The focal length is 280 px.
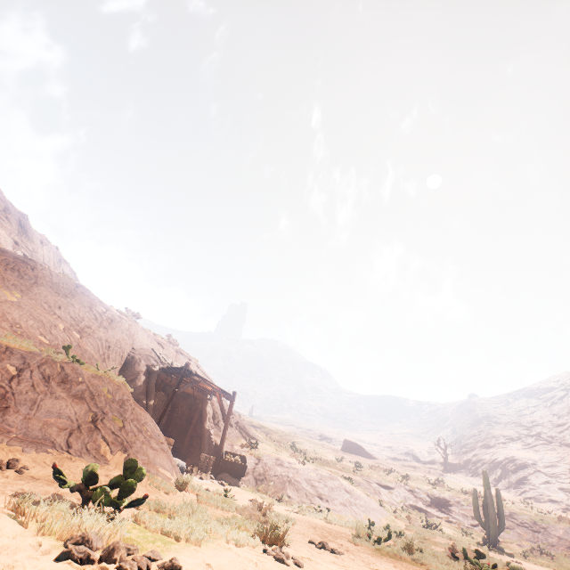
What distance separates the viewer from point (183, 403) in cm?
2011

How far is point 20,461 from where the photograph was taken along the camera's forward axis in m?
5.30

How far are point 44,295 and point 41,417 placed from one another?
10.2 metres

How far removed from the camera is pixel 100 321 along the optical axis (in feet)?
53.4

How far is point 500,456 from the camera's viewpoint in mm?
51219

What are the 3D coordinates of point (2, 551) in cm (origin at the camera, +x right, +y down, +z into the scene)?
(-190, 179, 192)

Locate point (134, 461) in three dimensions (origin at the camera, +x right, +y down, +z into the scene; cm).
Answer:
(-200, 234, 377)

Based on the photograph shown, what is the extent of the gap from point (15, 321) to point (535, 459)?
2725 inches

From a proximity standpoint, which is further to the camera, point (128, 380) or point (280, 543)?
point (128, 380)

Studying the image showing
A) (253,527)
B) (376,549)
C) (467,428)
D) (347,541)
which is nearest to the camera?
(253,527)

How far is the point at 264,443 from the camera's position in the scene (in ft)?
75.8

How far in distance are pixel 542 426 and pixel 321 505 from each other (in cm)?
7136

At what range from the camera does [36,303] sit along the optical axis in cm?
1373

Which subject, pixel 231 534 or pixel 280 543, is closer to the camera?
pixel 231 534

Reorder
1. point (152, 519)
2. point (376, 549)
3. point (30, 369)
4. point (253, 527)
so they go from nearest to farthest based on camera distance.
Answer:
point (152, 519) → point (253, 527) → point (376, 549) → point (30, 369)

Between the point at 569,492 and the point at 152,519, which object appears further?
the point at 569,492

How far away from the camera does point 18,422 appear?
6.61 metres

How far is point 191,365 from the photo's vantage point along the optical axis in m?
22.6

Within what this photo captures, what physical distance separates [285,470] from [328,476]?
9.01 feet

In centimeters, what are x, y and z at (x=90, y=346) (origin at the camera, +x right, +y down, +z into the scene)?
(-939, 299, 1375)

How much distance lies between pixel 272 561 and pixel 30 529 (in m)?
2.57

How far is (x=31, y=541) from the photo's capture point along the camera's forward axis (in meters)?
2.15

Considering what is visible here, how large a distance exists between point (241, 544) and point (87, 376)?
7.91 meters
